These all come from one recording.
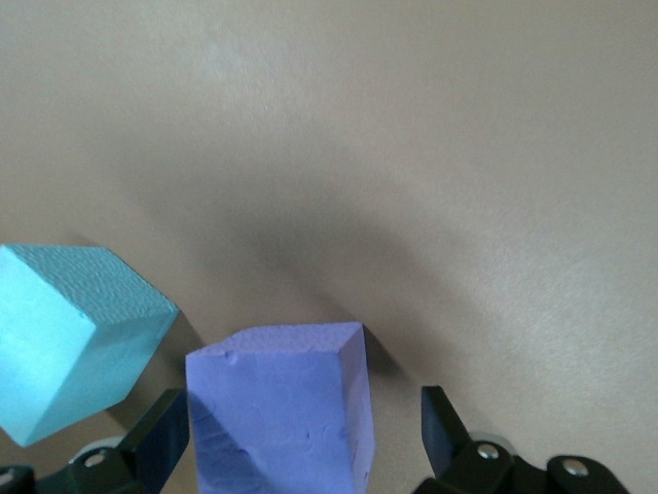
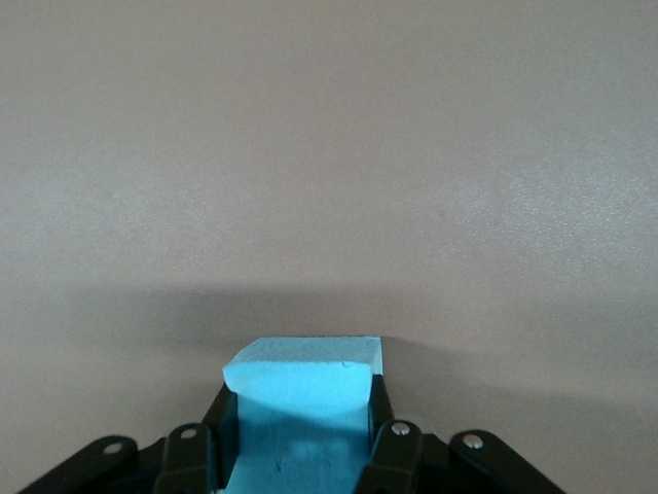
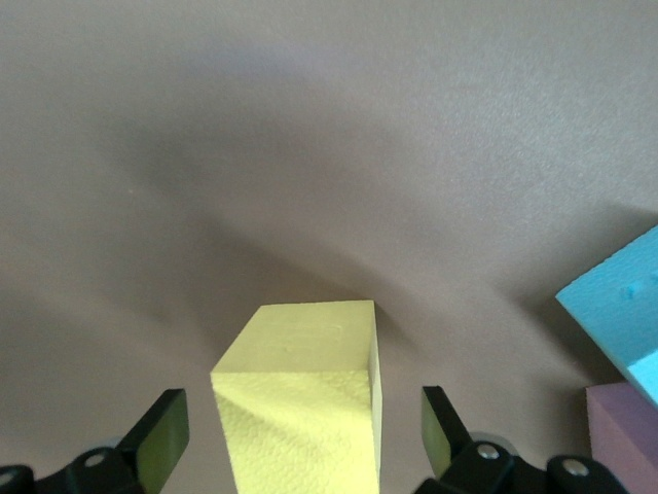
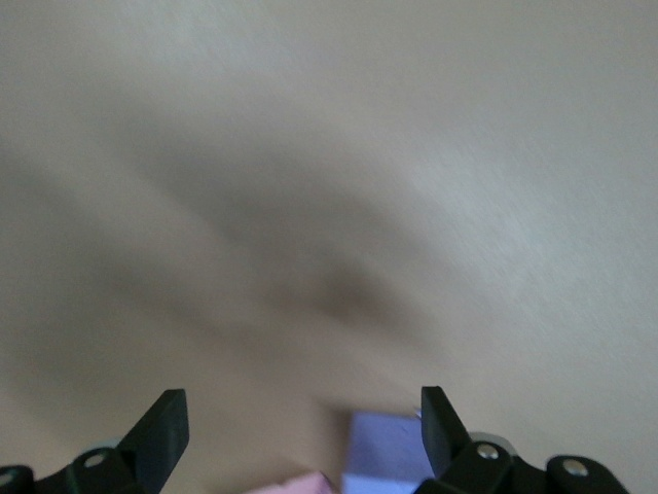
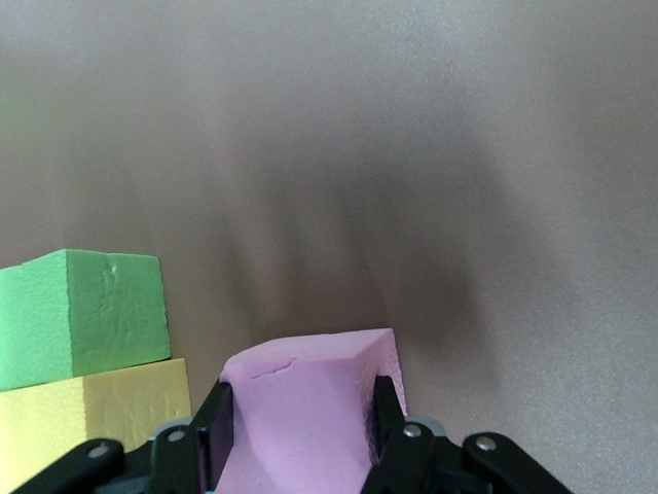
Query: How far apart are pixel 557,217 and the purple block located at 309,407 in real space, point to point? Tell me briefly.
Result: Straight line: 128 millimeters.
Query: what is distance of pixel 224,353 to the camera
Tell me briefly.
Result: That's 217 millimeters.
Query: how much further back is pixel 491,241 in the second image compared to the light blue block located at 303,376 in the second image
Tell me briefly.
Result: 54 millimeters behind.
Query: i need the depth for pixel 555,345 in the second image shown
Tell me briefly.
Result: I'd estimate 180 millimeters.
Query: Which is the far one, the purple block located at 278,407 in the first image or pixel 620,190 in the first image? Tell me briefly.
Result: Pixel 620,190 in the first image.
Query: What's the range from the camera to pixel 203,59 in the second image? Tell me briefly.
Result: It's about 217 millimeters away.
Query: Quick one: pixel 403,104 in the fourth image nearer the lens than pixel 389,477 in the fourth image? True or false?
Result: false
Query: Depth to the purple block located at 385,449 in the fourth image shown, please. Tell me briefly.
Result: About 205 millimeters from the camera.
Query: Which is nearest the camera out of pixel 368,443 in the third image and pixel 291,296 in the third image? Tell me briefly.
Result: Should be pixel 368,443 in the third image.
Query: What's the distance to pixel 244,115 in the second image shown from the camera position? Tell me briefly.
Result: It's roughly 211 millimeters from the lens.
